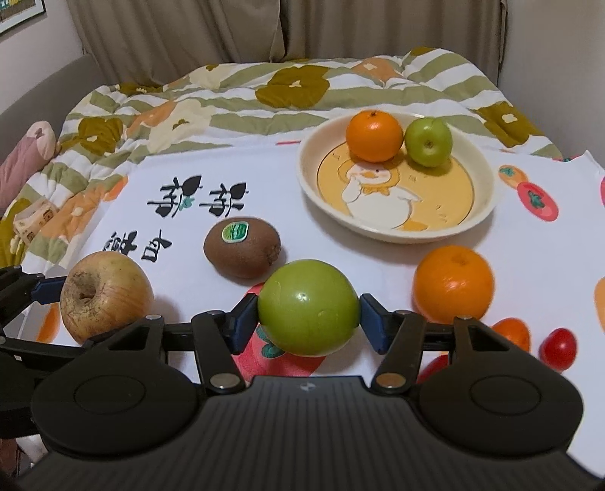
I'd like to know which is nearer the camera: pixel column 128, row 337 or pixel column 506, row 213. pixel column 128, row 337
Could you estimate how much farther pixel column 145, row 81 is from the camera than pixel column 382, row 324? about 1117 millimeters
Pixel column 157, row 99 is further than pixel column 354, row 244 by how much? about 825 millimeters
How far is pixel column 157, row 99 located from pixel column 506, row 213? about 1352 millimeters
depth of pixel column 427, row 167 about 282 millimeters
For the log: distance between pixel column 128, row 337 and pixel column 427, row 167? about 300 millimeters
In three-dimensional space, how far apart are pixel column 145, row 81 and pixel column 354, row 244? about 1614 millimeters
